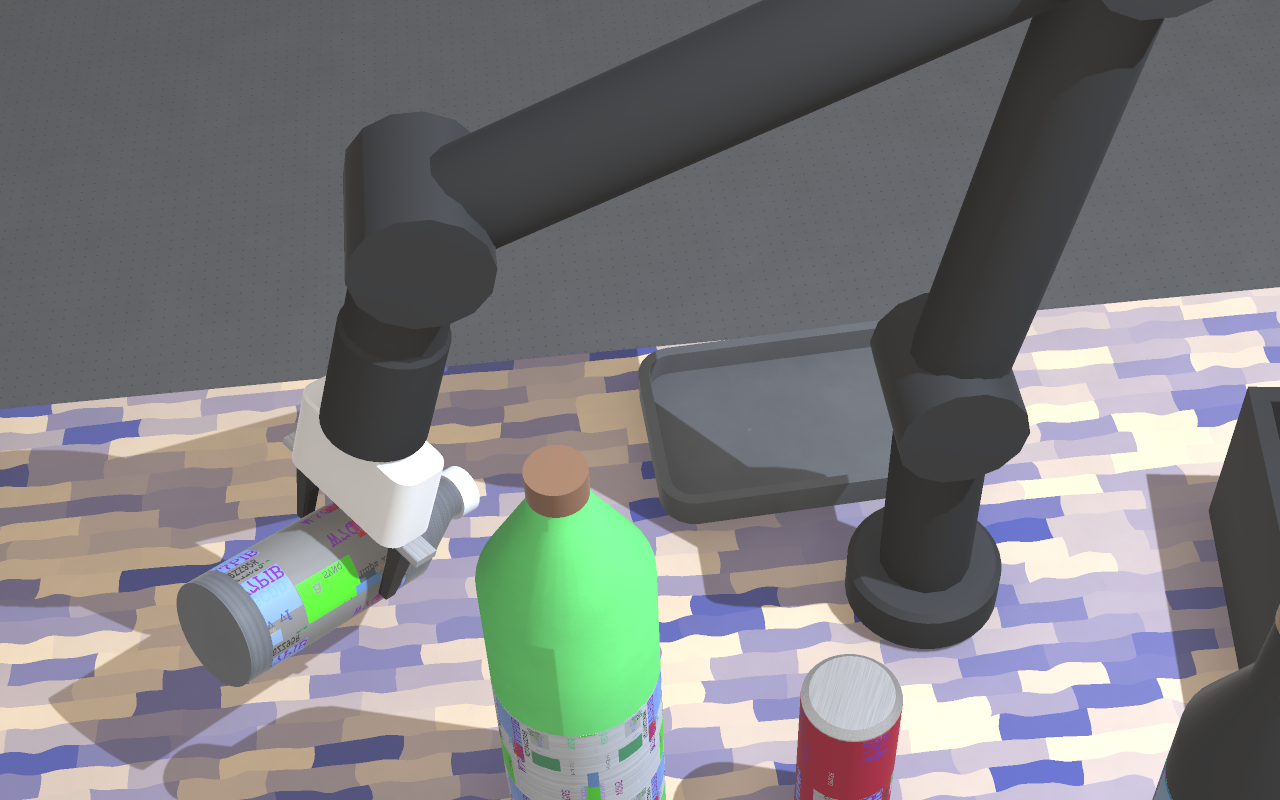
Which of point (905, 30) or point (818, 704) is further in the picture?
point (818, 704)

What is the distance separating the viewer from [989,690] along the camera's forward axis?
112.4cm

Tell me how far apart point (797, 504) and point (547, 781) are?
31.4 centimetres

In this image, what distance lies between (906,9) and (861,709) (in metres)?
0.362

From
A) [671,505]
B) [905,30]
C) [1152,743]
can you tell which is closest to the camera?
[905,30]

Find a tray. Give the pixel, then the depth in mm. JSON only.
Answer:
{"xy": [766, 423], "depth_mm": 1266}

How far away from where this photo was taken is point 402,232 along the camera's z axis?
2.831 ft

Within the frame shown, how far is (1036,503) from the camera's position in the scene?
3.994 feet

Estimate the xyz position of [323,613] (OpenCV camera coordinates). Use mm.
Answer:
(-175, 118, 1035)

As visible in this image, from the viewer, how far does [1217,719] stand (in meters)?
0.863

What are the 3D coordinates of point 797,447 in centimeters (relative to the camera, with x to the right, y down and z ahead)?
(10.5, 3.2, 125.1)

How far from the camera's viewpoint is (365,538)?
105.7 centimetres

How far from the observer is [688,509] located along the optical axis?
120.4cm

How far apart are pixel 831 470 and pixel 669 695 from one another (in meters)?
0.202

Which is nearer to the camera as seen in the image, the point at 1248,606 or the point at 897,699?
the point at 897,699

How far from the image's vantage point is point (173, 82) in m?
2.511

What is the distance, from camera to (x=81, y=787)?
43.29 inches

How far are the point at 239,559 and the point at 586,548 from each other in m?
0.258
